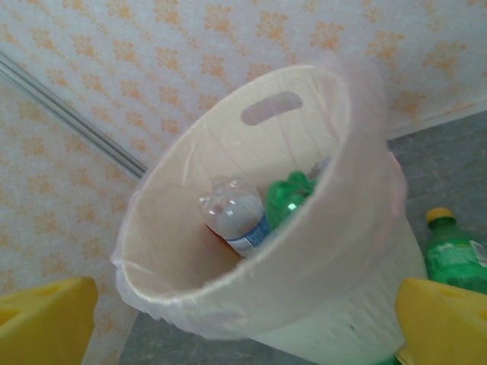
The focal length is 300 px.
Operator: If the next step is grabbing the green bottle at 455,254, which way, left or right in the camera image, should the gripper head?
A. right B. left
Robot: A
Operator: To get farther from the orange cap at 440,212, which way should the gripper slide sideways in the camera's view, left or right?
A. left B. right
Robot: A
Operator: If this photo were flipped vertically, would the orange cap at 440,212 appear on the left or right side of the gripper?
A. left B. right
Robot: B
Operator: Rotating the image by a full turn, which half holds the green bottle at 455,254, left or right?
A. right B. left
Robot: A
